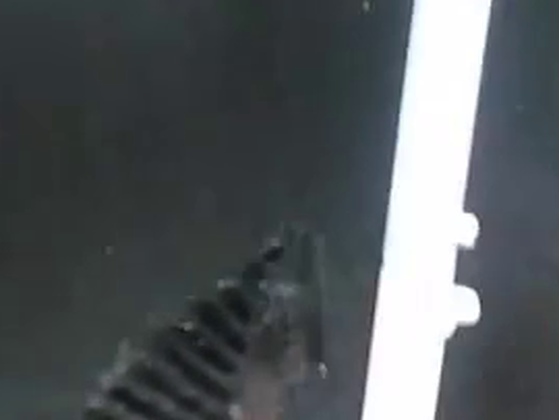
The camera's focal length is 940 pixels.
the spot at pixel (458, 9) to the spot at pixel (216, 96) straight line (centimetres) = 4.3
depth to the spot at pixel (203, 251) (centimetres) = 16.6
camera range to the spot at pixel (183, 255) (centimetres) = 16.7
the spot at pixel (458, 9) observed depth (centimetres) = 14.6
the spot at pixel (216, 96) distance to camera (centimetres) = 15.8
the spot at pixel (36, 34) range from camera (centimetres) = 15.5
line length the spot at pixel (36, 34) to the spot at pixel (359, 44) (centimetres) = 5.2
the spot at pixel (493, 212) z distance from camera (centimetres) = 16.4
